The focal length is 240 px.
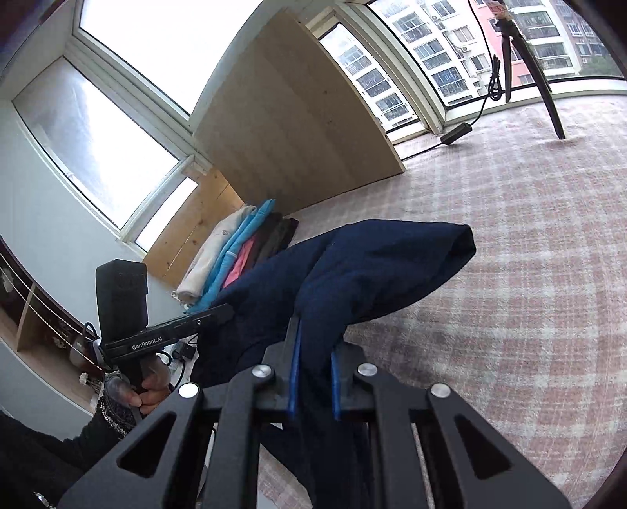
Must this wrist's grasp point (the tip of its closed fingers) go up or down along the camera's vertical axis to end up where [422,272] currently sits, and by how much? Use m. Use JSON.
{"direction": "up", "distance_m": 0.030}

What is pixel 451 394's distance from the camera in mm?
65

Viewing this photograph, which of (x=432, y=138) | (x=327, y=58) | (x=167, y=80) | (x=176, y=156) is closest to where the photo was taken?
(x=327, y=58)

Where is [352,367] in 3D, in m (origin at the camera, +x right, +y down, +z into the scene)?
(0.016, 0.043, 0.091)

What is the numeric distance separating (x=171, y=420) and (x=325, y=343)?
2.98 inches

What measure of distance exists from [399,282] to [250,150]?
0.599m

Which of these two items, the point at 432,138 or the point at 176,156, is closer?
the point at 432,138

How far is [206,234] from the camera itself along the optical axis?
803mm

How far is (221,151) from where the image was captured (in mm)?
666

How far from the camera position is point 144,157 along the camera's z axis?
0.715m

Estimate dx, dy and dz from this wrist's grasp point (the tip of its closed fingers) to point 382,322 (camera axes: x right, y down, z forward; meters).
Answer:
(0.079, 0.033, 0.133)

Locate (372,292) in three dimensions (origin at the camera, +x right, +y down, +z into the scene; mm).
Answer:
(33, 17, 130)

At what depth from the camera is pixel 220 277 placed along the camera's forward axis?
19.00 inches

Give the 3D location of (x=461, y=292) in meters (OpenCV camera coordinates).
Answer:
(0.152, 0.031, 0.212)

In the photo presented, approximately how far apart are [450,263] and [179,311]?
80.4 centimetres

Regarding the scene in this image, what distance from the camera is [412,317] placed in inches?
9.39

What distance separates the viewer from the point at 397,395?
6.9cm

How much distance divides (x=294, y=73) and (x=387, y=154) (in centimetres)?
24.6

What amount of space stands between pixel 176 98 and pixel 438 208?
91.4cm

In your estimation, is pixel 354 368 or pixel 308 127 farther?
pixel 308 127

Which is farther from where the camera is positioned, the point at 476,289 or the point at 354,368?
the point at 476,289

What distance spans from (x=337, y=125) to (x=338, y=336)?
0.424 m

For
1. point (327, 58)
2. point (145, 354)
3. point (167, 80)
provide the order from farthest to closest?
1. point (167, 80)
2. point (327, 58)
3. point (145, 354)

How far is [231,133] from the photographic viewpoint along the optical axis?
58.2cm

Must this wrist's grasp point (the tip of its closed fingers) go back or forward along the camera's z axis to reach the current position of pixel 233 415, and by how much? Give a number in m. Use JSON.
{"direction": "back", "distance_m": 0.069}

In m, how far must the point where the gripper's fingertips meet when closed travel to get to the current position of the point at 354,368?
0.043

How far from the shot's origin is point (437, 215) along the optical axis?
0.975ft
